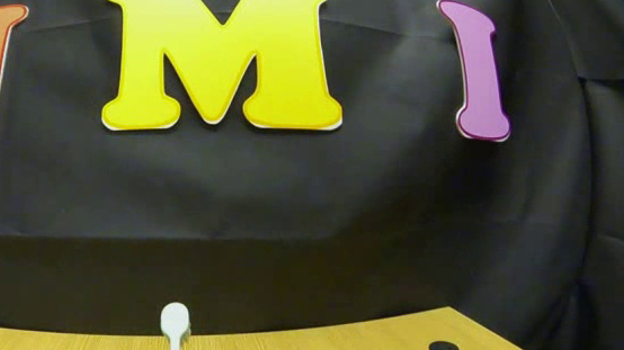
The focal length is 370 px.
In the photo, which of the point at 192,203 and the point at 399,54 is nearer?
the point at 192,203

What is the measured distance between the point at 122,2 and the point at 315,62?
0.299m

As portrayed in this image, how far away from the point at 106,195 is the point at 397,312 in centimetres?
50.8

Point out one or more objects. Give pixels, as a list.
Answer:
- slim pale-blue plastic toothbrush (175, 346)

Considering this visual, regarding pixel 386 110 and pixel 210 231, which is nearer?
pixel 210 231

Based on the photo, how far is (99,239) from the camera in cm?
38.5

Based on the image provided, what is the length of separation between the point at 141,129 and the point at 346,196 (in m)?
0.299

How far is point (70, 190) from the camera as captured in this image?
1.245 ft

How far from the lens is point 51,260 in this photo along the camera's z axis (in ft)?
1.184

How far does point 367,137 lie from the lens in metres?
0.534

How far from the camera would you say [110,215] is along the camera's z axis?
39.5cm

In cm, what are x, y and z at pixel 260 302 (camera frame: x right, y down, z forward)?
(-6.5, 20.3, 47.7)

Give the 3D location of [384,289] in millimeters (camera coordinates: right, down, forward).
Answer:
(128, 200, 555)

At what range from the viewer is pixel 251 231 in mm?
464

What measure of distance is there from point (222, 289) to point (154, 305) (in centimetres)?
9.7

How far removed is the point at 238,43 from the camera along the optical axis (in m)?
0.481

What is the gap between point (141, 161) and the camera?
1.378ft
